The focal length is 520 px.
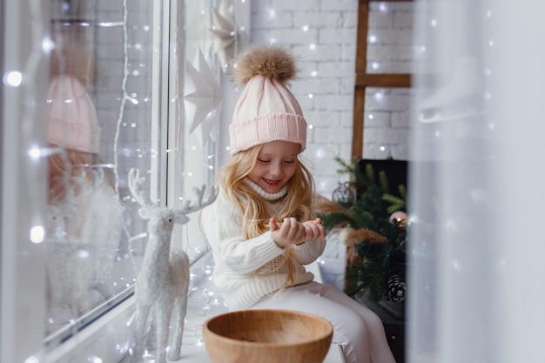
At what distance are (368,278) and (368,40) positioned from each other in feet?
5.38

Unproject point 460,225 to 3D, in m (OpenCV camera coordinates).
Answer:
(0.22, 0.05, 0.60)

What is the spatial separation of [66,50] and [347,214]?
125 centimetres

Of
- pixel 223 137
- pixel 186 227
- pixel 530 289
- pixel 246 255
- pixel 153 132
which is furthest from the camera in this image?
pixel 223 137

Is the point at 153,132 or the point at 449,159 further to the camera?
the point at 153,132

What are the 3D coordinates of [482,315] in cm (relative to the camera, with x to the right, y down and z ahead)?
(22, 14, 56)

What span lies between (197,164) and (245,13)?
108 cm

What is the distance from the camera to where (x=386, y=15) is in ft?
8.80

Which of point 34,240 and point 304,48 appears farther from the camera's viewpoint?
point 304,48

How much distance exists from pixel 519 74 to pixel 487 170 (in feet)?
0.35

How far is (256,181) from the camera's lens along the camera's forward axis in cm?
121

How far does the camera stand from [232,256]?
43.1 inches

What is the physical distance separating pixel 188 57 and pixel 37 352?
1361mm

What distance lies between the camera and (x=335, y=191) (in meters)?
2.39

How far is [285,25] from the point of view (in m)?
2.73

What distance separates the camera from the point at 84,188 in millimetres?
765

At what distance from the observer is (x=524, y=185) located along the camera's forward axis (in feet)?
1.59

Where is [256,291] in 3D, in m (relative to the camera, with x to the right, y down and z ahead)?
(-0.04, 0.24, 1.14)

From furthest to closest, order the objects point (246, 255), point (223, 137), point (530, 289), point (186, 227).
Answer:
point (223, 137) → point (186, 227) → point (246, 255) → point (530, 289)

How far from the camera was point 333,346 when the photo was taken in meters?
1.03

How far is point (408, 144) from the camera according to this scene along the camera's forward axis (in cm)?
276

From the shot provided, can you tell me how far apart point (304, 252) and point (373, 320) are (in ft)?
0.71

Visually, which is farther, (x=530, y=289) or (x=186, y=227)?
(x=186, y=227)
